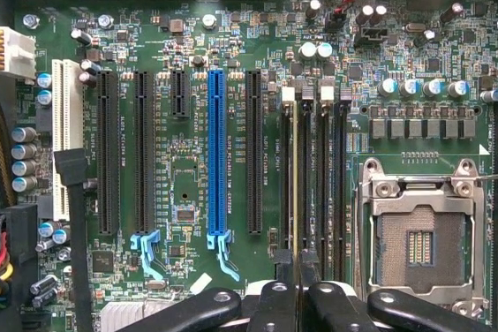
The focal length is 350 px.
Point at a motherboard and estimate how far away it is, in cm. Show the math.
Position in the image: (245, 130)
Opposite edges: (17, 177), (493, 163)
Size in pixels = √((493 - 17)² + (177 - 163)²) = 476 px
Physical size ≈ 27.1 cm
Distance = focal length · physical size / size in pixels = 350 · 27.1 / 476 = 19.9 cm
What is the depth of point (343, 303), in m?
0.100
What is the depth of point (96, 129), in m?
0.193
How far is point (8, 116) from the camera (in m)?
0.188
